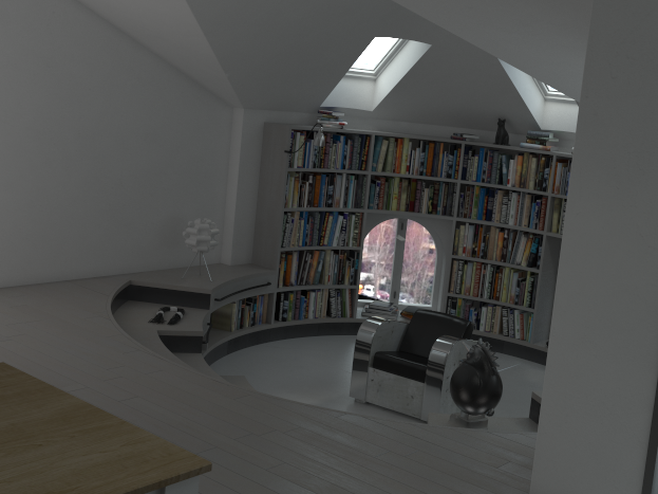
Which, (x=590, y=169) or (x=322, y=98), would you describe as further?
(x=322, y=98)

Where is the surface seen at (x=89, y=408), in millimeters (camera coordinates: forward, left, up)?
(2805, 695, -468)

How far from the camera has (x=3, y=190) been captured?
716 centimetres

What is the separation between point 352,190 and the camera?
925 centimetres

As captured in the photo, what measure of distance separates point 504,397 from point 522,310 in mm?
1522

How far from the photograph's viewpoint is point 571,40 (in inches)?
188

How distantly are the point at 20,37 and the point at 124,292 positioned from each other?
2170 mm

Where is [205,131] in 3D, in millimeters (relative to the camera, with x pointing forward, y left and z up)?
(8520, 1116, 1045)

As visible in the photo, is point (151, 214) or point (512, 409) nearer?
point (512, 409)

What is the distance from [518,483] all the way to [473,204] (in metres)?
5.10

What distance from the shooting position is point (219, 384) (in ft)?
18.2

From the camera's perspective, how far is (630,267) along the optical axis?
3.95 meters

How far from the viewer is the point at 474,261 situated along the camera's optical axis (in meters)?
9.43

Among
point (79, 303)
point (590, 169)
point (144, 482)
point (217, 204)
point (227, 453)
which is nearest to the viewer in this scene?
point (144, 482)

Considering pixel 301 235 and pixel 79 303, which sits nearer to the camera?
pixel 79 303

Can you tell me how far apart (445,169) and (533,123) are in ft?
3.25

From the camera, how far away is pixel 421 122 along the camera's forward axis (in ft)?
31.2

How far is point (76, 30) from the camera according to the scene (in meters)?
7.34

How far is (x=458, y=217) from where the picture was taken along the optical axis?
9381 millimetres

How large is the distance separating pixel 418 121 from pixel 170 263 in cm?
291

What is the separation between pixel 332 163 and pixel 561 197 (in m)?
2.22

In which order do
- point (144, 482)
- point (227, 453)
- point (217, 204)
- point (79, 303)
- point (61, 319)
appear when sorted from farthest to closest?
point (217, 204) → point (79, 303) → point (61, 319) → point (227, 453) → point (144, 482)

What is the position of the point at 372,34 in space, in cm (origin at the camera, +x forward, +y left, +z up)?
(795, -37, 182)
